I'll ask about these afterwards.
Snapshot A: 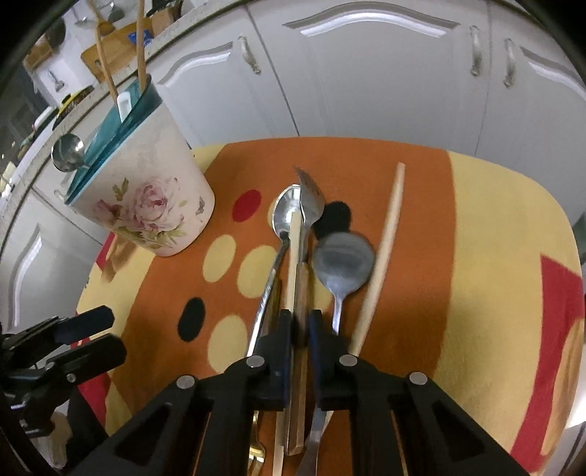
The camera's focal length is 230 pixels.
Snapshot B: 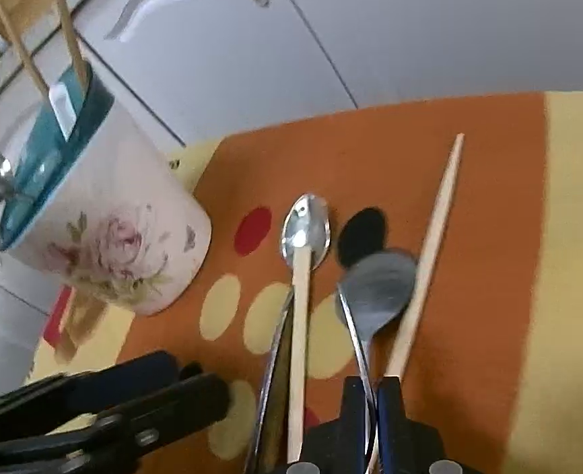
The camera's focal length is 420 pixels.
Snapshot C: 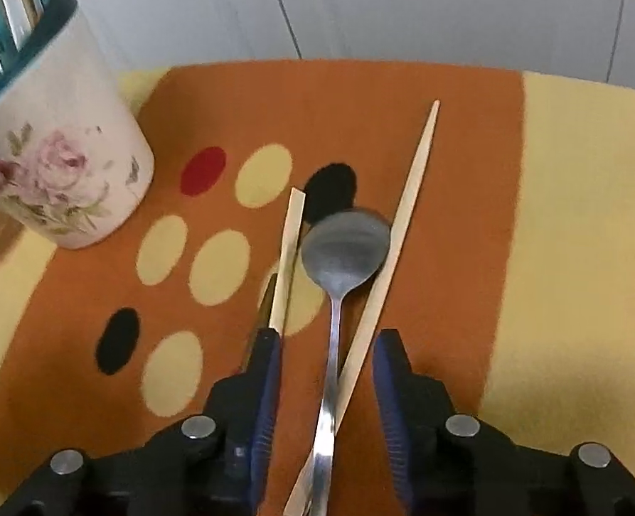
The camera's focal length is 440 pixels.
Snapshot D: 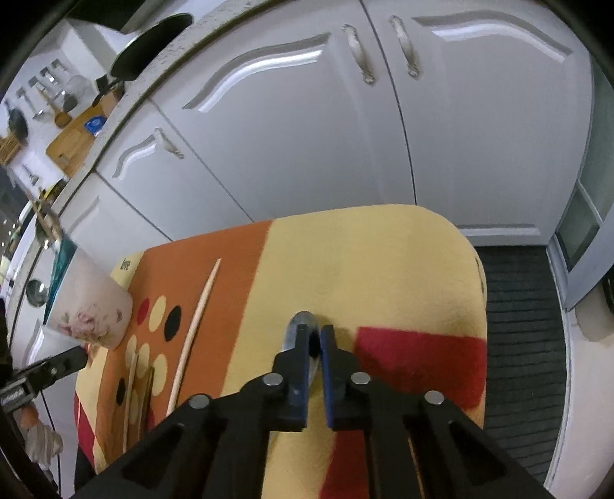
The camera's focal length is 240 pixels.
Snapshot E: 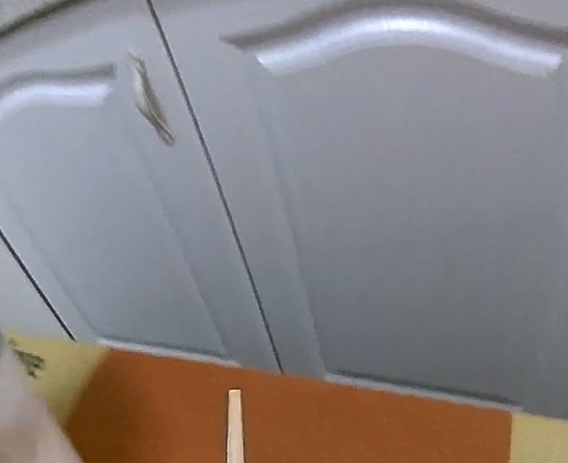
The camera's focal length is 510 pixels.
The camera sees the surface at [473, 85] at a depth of 40.8 cm.
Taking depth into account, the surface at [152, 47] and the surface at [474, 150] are 32.0 cm apart.
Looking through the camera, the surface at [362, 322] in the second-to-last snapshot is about 13.0 cm away.
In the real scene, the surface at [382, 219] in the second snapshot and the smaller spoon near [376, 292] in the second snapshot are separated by 4.5 cm, point to point.
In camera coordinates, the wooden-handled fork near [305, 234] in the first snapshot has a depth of 15.0 cm.
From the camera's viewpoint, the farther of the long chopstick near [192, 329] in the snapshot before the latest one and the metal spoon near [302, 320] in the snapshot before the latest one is the long chopstick.
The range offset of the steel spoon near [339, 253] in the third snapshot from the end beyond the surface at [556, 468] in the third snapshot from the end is 11.8 cm.
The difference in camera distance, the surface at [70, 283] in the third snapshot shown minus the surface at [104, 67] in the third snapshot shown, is 3.2 cm.
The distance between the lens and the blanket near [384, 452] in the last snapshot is 23.2 cm.
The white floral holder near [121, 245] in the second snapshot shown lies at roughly 22.5 cm from the camera.
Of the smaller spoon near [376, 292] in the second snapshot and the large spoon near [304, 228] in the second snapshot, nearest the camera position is the smaller spoon.
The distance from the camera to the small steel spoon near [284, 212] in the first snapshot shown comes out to 16.3 cm.
